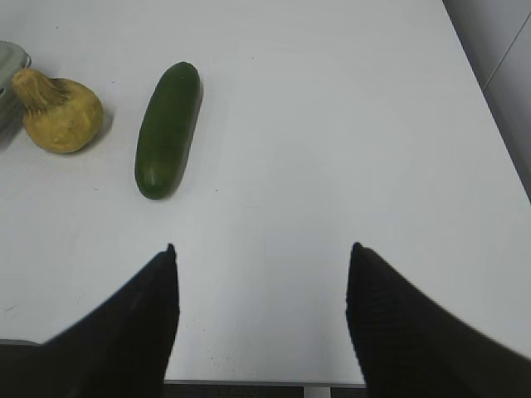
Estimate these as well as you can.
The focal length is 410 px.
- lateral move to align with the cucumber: 8.8cm left
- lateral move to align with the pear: 18.3cm left
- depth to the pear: 38.5cm
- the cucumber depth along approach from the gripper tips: 29.0cm
